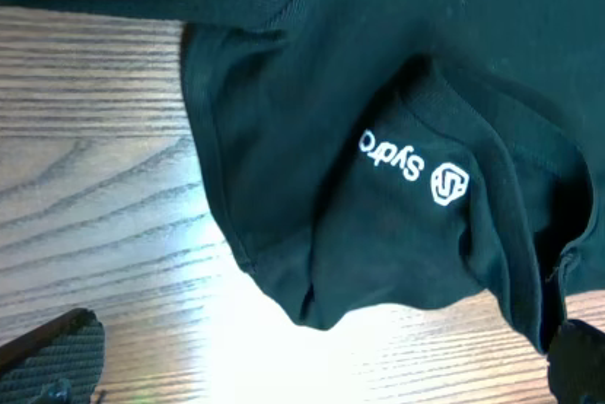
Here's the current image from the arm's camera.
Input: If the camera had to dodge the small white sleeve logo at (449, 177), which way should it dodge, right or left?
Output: left
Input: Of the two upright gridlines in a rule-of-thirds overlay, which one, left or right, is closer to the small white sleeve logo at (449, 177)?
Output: right
